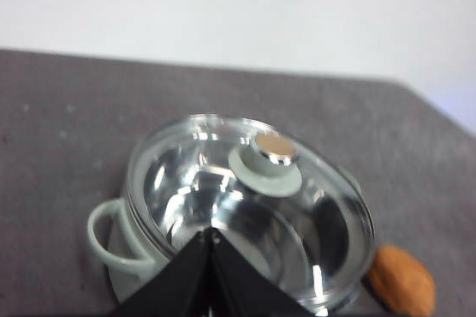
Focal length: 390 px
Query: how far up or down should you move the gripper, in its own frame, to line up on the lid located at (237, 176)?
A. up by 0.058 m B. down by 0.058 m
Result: B
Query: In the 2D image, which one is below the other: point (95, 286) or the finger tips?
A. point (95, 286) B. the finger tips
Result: A
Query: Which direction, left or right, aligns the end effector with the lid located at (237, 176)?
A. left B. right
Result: B
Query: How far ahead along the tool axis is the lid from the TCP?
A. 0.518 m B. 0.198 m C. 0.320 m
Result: B
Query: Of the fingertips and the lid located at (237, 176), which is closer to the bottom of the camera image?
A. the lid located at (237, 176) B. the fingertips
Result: B
